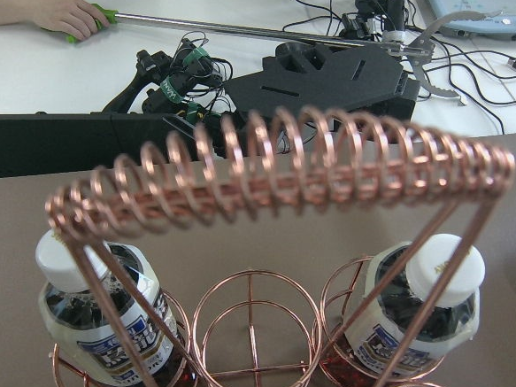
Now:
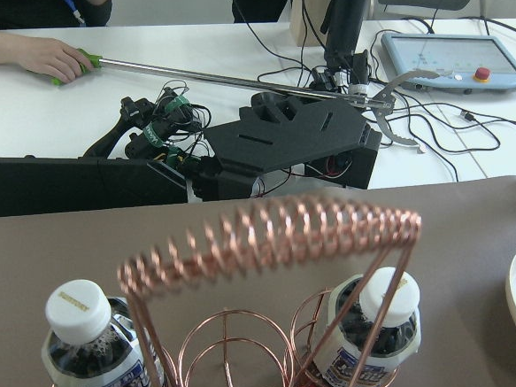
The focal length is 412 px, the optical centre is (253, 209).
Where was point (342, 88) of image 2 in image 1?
[376, 36]
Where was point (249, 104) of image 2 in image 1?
[273, 55]
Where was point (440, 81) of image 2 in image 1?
[485, 26]
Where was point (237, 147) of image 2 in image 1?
[260, 99]
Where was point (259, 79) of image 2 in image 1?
[284, 29]
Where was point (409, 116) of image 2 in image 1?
[449, 66]
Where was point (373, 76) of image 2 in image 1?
[410, 23]
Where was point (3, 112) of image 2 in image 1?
[19, 72]
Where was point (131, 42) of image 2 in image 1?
out of view
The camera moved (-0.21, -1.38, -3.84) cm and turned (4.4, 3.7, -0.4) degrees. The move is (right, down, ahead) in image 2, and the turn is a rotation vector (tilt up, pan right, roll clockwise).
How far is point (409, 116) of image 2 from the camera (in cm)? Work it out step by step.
Same point in image 1: (449, 66)
Lens distortion: small
Without the rotation = (449, 66) rotated by (-4.4, -3.7, 0.4) degrees = (414, 105)
Disparity in y = 105 - 116 = -11 px
Pixels from centre = 105 - 209 = -104 px
Depth = (focal length * move down - pixels from centre * move ahead) / disparity = (412 * (-1.38) - (-104) * (-3.84)) / (-11) = (-568.56 - 399.36) / (-11) = -967.92 / (-11) = 88.0 cm
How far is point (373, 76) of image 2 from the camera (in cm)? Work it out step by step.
Same point in image 1: (410, 23)
Lens distortion: small
Without the rotation = (410, 23) rotated by (-4.4, -3.7, 0.4) degrees = (377, 64)
Disparity in y = 64 - 76 = -12 px
Pixels from centre = 64 - 209 = -145 px
Depth = (focal length * move down - pixels from centre * move ahead) / disparity = (412 * (-1.38) - (-145) * (-3.84)) / (-12) = (-568.56 - 556.8) / (-12) = -1125.36 / (-12) = 93.8 cm
